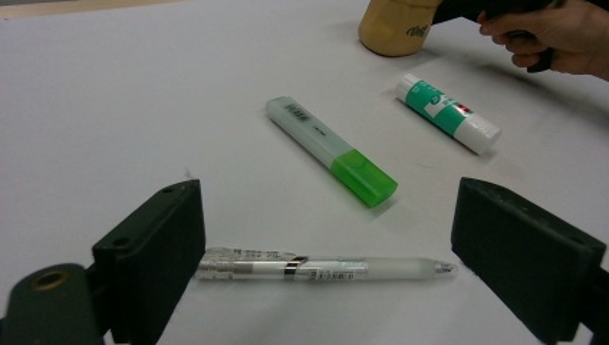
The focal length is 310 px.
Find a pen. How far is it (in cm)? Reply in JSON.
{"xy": [227, 263], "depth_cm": 15.2}
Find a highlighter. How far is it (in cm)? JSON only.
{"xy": [356, 171], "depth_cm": 20.4}
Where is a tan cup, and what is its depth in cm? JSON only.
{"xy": [397, 22], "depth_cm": 34.7}
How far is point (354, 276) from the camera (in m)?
0.16
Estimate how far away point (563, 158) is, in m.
0.28
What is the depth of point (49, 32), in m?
0.30
